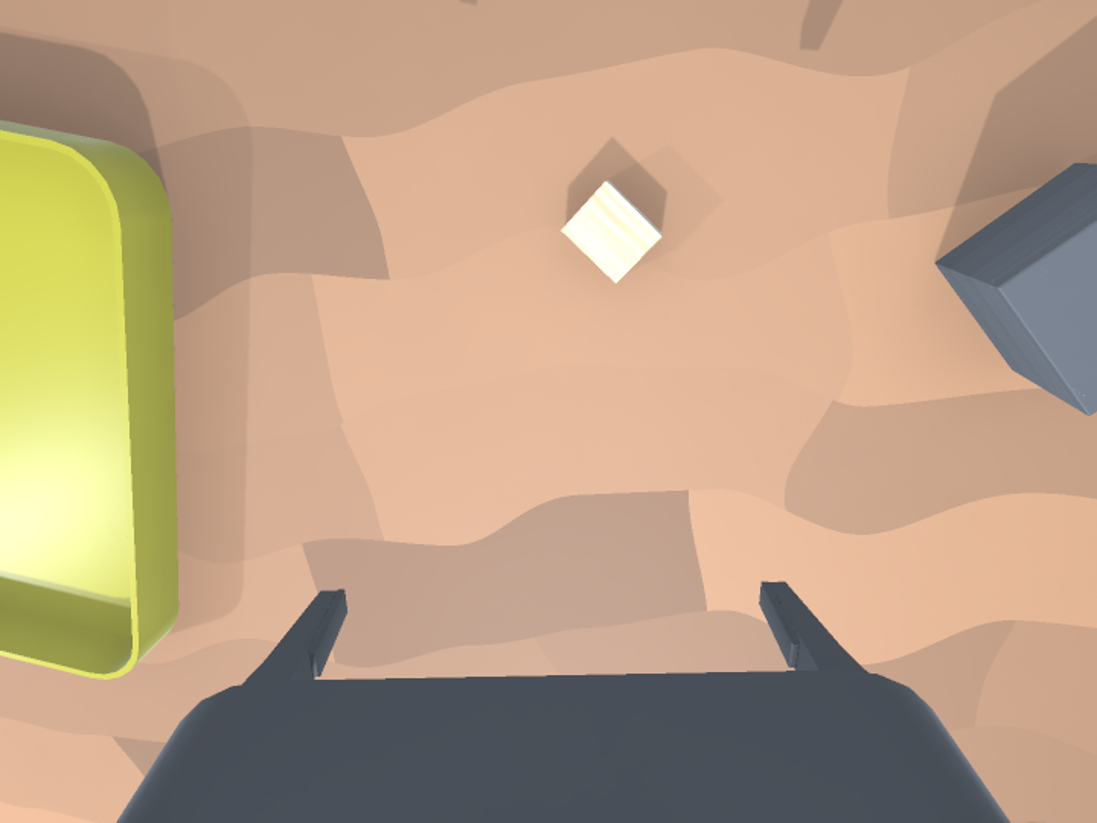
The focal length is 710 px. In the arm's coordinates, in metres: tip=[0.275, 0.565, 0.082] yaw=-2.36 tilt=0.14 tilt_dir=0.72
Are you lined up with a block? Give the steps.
Block: at (611, 232)
Going straight down, the gripper lands at: (593, 413)
Gap right in the picture: about 0.008 m
Gap up in the picture: about 0.070 m
Picture right, in the arm's axes = (cos(yaw), sin(yaw)) = (cos(-2.36), sin(-2.36)) = (-0.710, -0.704)
Picture up, in the arm's axes = (-sin(yaw), cos(yaw)) = (0.704, -0.710)
Move = gap right * picture right + gap up * picture up = 0.008 * (-0.710, -0.704) + 0.070 * (0.704, -0.710) = (0.044, -0.055) m
Goal = tip + move = (0.275, 0.565) + (0.044, -0.055) = (0.319, 0.510) m
Length of the move = sqrt(0.044^2 + (-0.055)^2) = 0.070 m
Lined up (within 0.02 m)? 0.070 >= 0.02, so no
